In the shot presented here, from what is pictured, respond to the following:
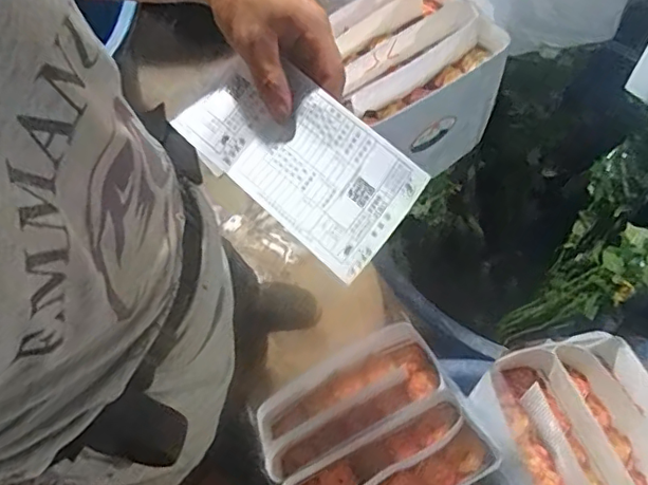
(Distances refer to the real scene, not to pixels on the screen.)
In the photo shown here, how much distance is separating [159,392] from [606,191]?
3.004 ft

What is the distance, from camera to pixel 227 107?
43.8 centimetres

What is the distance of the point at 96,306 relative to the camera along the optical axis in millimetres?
328

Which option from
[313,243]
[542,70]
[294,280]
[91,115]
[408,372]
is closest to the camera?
[91,115]

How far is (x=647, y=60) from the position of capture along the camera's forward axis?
35.05 inches

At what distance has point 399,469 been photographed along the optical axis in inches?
24.85

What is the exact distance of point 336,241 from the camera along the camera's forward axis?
40.9cm

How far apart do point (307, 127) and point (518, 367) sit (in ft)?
1.408

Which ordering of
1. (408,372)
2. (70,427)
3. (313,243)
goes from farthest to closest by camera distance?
(408,372)
(313,243)
(70,427)

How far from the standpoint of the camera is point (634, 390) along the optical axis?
65.2 centimetres

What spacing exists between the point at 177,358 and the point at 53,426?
105mm

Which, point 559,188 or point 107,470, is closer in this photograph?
point 107,470

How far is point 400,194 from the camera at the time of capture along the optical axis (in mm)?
390

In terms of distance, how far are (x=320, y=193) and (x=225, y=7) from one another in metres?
0.142

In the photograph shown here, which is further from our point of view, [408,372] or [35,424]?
[408,372]

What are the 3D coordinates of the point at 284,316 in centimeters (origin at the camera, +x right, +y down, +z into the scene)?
(-8.9, 16.9, 133.5)

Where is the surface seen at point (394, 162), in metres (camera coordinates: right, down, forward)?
(0.047, -0.053, 0.391)

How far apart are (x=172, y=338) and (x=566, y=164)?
93.0cm

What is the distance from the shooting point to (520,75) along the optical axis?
1.018 metres

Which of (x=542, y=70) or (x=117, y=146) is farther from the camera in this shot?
(x=542, y=70)

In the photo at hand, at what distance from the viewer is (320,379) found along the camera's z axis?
0.689 metres

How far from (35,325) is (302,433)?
0.442 metres

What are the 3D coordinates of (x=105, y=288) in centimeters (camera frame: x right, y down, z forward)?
(-12.4, 2.6, 33.3)
